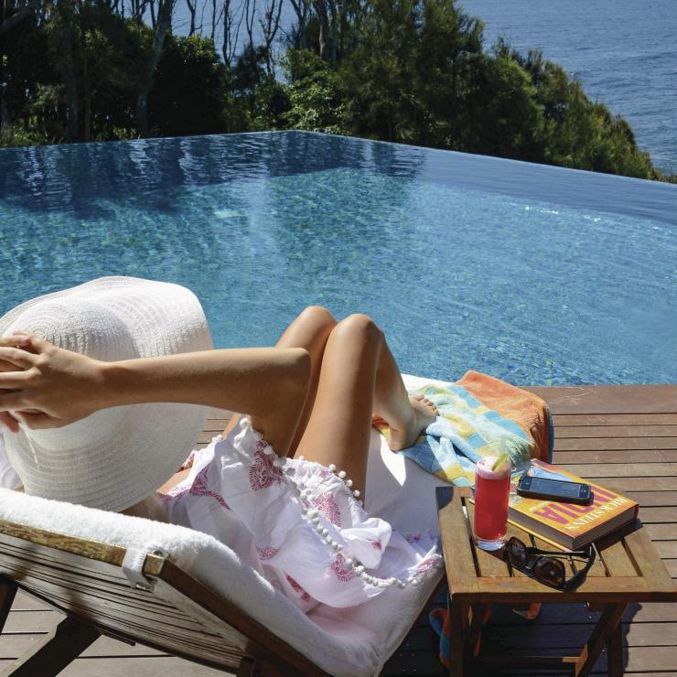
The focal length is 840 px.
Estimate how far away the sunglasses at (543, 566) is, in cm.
147.1
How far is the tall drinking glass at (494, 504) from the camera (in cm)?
153.4
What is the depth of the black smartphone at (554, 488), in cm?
165.5
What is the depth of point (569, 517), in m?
1.593
